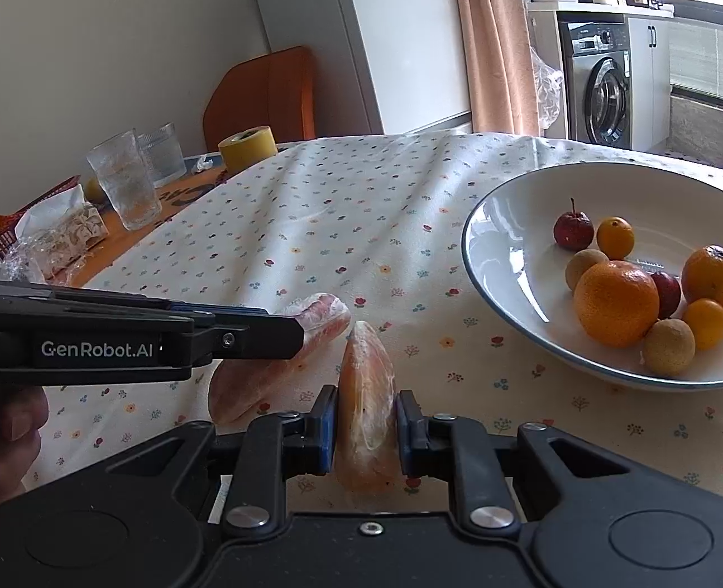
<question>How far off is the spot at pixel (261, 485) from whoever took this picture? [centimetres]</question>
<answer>About 6.5 centimetres.</answer>
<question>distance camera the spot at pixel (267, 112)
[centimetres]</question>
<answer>About 112.2 centimetres.</answer>
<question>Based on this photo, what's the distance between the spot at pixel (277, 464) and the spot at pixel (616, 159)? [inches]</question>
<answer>About 16.7 inches.</answer>
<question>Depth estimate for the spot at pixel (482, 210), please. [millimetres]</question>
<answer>About 240 millimetres.</answer>
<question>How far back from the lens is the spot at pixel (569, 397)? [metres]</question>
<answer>About 0.168 metres.</answer>
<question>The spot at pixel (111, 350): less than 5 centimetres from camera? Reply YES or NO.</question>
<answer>NO.</answer>
